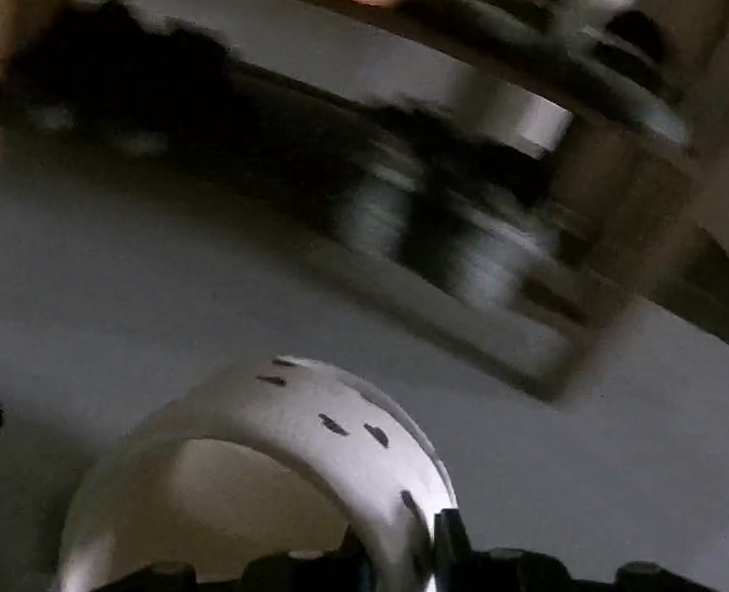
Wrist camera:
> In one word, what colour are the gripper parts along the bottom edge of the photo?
Black
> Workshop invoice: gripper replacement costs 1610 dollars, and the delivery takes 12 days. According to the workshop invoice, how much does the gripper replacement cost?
The gripper replacement costs 1610 dollars.
> Tell me the distance between the camera and the spot at (27, 291). Roughly is fine.
457 mm
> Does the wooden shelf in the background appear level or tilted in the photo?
Tilted, sloping down to the right
> What is the depth value of the spot at pixel (586, 90)? Roughly is fine.
410 mm
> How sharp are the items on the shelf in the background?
Very blurry
> Ranking the spot at (319, 18) and the spot at (18, 267) by distance from the camera, which comes out farther?
The spot at (319, 18)
